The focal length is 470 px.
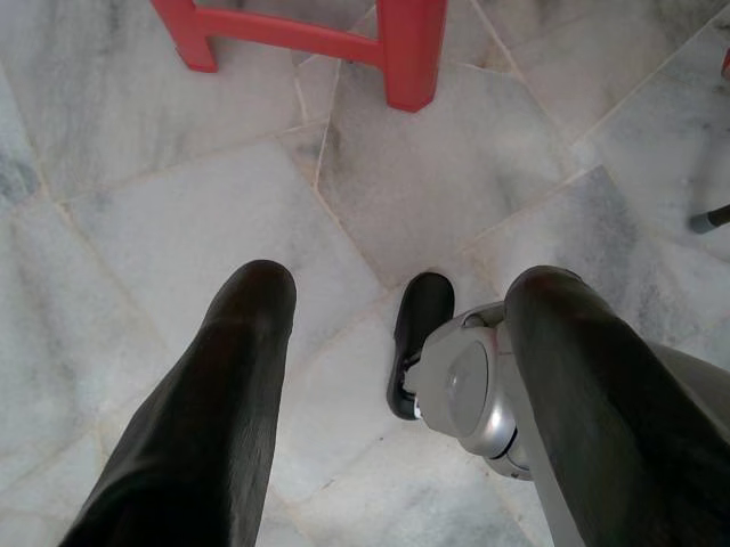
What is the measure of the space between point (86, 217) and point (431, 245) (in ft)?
1.569

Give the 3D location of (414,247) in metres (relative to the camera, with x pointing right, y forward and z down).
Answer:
(0.061, 0.633, -0.030)

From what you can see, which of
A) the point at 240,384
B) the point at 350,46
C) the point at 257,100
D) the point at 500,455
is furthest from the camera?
the point at 257,100

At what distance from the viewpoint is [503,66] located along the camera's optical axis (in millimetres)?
628

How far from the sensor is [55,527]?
649mm

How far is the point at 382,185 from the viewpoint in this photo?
2.068ft

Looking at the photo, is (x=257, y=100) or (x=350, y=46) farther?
(x=257, y=100)

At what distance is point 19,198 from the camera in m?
0.634

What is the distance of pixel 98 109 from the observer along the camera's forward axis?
0.631m

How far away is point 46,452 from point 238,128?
0.531 metres

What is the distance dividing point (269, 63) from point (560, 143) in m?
0.411

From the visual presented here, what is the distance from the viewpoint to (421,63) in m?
0.505

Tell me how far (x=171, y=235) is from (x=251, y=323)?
0.614m

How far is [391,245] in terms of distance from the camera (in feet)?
2.074

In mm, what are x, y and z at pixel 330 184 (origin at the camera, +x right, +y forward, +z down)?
(-54, 630, -117)

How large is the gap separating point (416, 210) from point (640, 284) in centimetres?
32.6

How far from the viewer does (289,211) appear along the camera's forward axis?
63.1 centimetres

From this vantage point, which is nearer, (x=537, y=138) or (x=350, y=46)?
(x=350, y=46)

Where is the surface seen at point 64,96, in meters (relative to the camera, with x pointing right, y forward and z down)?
(-0.421, 0.631, -0.239)

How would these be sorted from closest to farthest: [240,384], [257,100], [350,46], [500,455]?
1. [240,384]
2. [500,455]
3. [350,46]
4. [257,100]

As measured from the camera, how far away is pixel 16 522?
0.649m

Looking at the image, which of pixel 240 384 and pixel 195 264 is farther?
pixel 195 264

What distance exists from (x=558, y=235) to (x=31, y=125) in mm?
741
